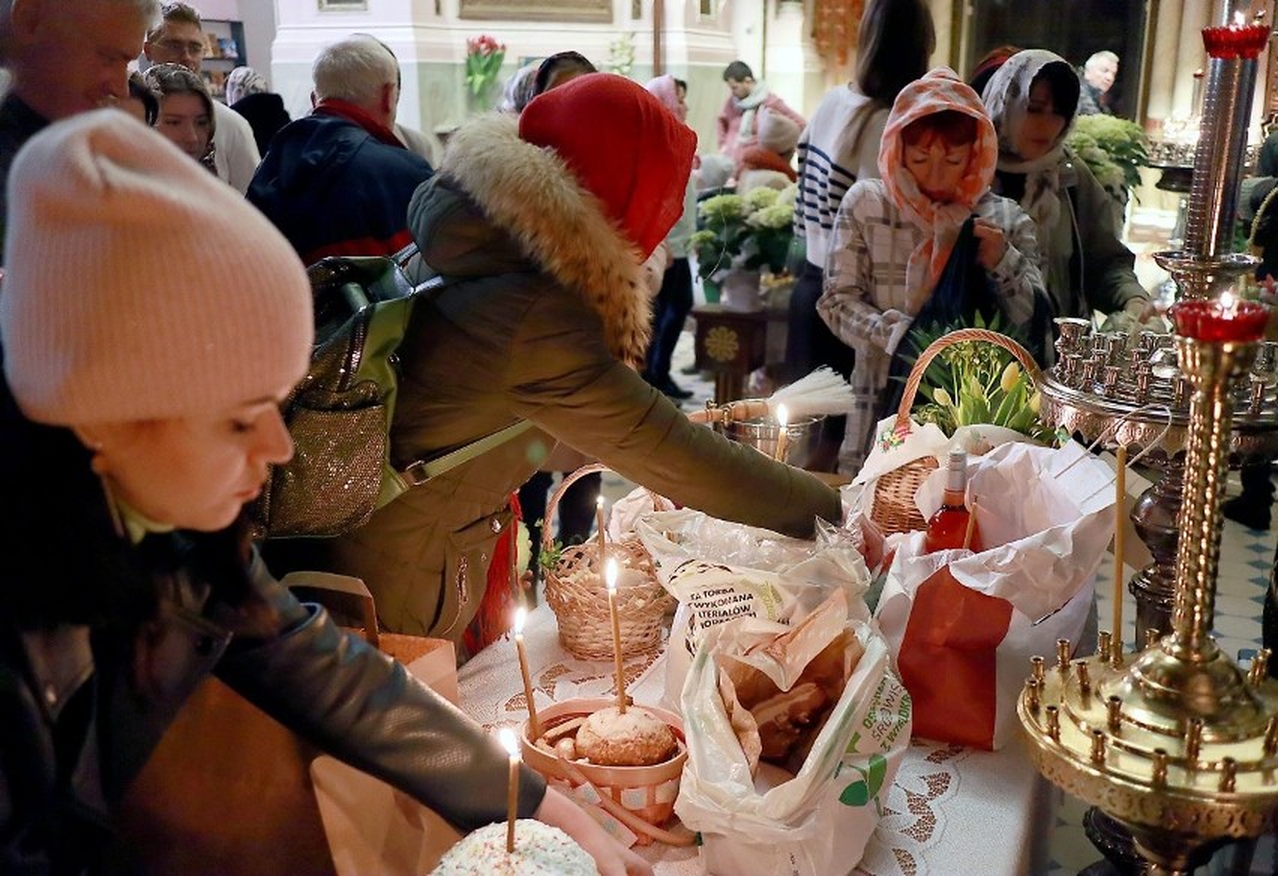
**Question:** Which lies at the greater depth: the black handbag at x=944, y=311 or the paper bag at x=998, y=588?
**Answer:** The black handbag, it's more distant.

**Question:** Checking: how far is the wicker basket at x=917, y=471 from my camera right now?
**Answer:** I'd say 7.8 feet.

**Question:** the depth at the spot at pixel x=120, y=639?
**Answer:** I'd estimate 5.0 feet.

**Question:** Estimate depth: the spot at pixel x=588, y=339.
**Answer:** Looks like 6.6 feet.

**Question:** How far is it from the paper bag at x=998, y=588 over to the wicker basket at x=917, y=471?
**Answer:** About 1.2 feet, straight-line.

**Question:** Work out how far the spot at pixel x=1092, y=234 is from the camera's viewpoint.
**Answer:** The depth is 11.7 feet.

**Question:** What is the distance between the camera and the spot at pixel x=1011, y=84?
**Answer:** 11.4 feet or so.

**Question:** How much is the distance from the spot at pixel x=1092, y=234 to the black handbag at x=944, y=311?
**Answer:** Roughly 1.9 feet.

